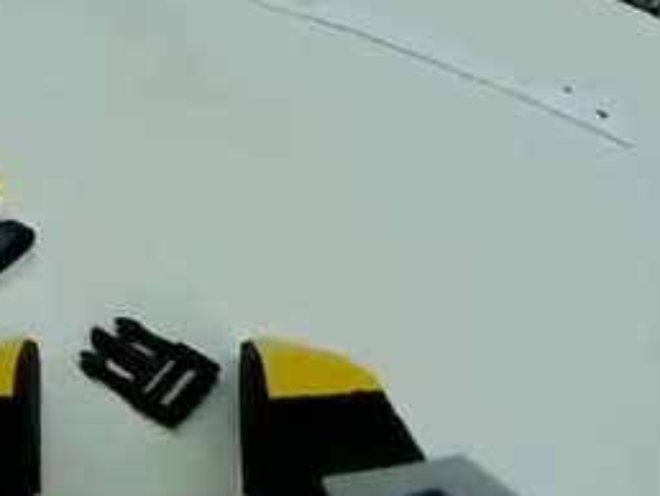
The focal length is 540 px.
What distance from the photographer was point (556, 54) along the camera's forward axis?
0.399m

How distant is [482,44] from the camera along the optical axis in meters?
0.382

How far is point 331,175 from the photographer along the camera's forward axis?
21.6cm

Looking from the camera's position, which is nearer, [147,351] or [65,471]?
[65,471]

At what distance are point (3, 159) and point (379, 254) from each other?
145 millimetres

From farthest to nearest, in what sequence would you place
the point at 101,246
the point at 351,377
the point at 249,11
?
the point at 249,11, the point at 101,246, the point at 351,377

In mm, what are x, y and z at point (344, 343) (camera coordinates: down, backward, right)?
(27, -154, 5)

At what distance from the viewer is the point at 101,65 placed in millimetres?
253

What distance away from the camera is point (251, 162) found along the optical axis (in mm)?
211

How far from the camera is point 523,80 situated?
1.106 feet

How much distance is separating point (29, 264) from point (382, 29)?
30.0 centimetres

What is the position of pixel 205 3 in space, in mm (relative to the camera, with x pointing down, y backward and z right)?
(-175, -352, -84)

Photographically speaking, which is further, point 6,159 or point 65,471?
point 6,159

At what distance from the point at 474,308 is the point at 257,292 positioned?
0.071 metres

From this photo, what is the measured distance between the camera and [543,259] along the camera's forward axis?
200 millimetres

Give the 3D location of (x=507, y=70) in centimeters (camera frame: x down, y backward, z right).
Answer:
(-11.0, -34.6, 12.8)

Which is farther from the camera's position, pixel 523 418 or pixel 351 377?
pixel 523 418

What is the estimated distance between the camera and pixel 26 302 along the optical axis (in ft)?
0.445

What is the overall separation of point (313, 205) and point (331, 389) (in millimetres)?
106

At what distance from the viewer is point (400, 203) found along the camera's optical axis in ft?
0.688

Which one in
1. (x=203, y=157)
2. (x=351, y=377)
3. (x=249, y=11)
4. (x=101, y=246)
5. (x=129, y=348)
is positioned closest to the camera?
(x=351, y=377)

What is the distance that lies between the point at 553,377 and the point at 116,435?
12.6 cm

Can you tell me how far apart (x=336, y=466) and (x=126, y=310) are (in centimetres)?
8.8
